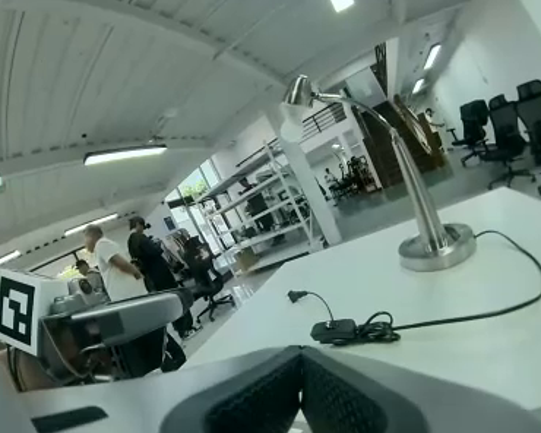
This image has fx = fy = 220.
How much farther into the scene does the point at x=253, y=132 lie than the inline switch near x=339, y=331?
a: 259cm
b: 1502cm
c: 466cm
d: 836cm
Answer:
c
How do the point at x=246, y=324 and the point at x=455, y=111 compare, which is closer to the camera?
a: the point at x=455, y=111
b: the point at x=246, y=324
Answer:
b
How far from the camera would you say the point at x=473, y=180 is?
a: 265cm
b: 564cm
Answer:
a
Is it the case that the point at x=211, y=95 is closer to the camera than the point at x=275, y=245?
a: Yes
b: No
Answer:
a
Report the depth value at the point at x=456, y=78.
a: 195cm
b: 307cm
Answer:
b
